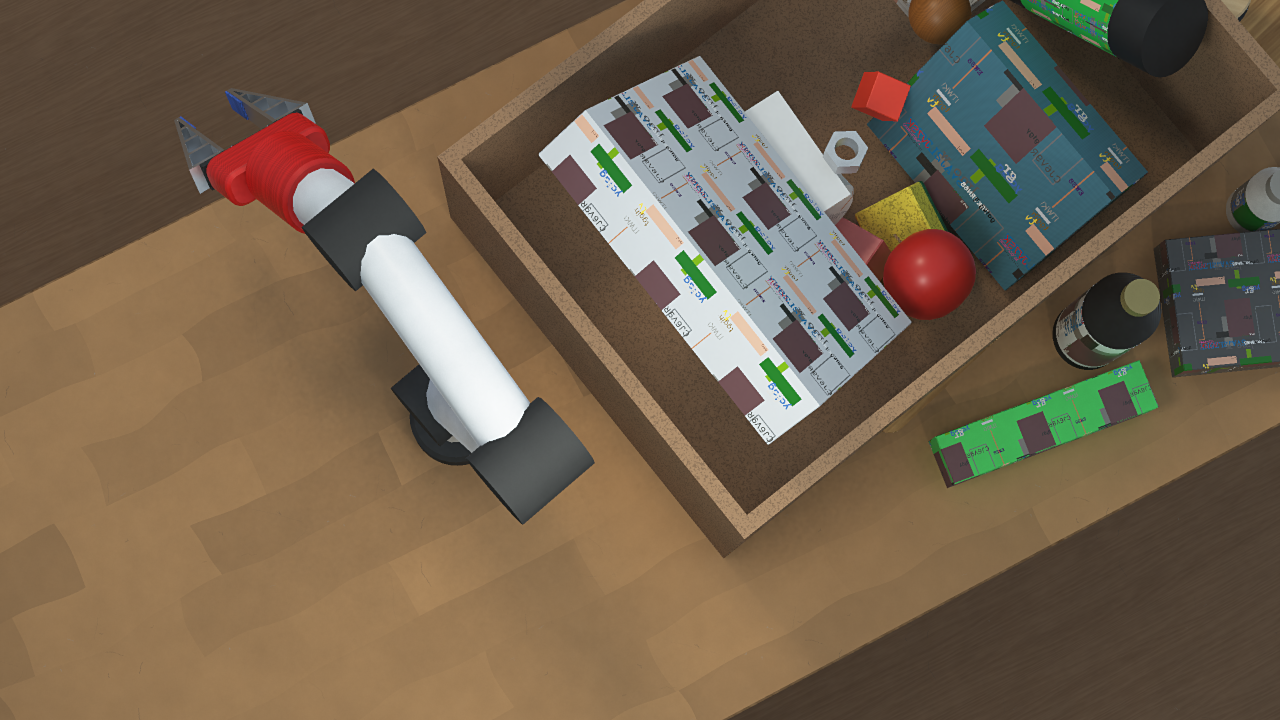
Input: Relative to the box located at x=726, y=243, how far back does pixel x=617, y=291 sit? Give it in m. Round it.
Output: Looks like 0.3 metres.
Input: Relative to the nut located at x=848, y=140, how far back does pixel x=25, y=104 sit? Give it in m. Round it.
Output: Looks like 0.8 metres.
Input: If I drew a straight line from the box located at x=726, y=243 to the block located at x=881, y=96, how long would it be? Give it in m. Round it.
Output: Roughly 0.3 metres in a straight line.
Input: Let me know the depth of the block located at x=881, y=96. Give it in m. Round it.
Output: About 1.9 metres from the camera.
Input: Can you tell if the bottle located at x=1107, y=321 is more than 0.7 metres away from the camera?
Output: yes
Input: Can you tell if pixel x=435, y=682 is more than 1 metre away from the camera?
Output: yes
